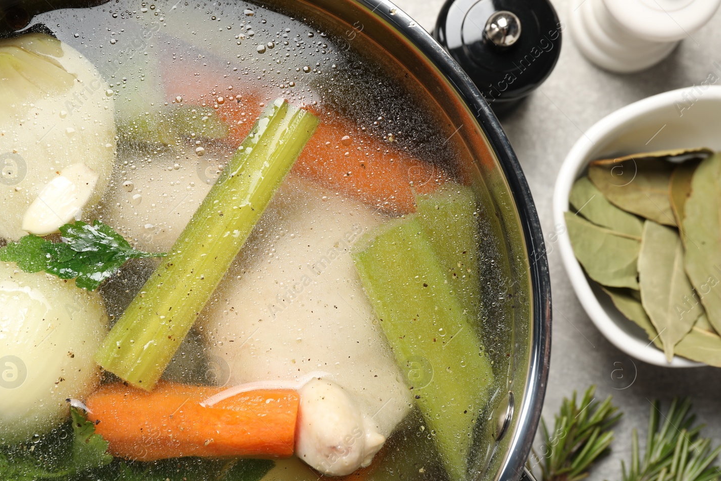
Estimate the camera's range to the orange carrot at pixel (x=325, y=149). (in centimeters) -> approximately 28.5 cm
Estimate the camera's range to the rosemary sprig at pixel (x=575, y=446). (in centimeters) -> approximately 36.9 cm
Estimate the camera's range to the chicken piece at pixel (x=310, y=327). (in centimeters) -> approximately 27.7 cm
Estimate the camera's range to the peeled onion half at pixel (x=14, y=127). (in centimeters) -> approximately 27.4 cm
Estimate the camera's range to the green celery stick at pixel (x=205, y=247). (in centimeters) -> approximately 27.3 cm
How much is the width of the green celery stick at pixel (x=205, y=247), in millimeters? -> approximately 20 mm
